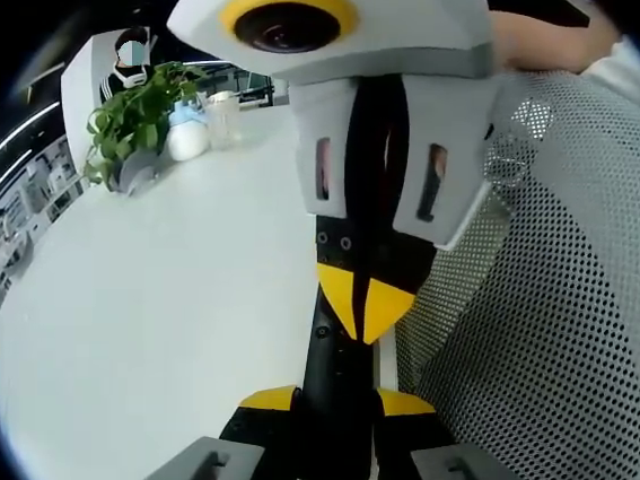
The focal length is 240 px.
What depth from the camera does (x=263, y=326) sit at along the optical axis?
15.2cm

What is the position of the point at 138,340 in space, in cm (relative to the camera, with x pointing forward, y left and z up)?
(14.1, 15.3, -7.7)

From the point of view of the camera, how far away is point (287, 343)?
0.141 metres

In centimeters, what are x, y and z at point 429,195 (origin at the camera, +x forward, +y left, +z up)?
(8.0, -4.0, 1.7)

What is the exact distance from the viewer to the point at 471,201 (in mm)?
71

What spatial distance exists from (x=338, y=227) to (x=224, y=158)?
0.430 m

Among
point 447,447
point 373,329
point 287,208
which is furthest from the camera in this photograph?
point 287,208

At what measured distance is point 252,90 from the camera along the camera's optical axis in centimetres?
158.8

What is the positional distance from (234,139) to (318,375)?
56.5 centimetres

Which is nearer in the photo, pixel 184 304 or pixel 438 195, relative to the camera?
pixel 438 195

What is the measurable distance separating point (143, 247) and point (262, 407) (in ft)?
0.848

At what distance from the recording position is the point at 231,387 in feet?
0.388

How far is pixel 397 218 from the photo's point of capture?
90 mm

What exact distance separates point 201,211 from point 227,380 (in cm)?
22.6

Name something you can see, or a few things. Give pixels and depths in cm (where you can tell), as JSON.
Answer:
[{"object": "slim black remote", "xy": [333, 369], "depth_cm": 10.6}, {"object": "white table", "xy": [157, 307], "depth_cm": 16.7}, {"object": "potted plant", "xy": [134, 115]}]

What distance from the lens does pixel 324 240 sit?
116 mm

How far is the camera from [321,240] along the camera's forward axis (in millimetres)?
118

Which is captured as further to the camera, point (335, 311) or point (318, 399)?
point (335, 311)
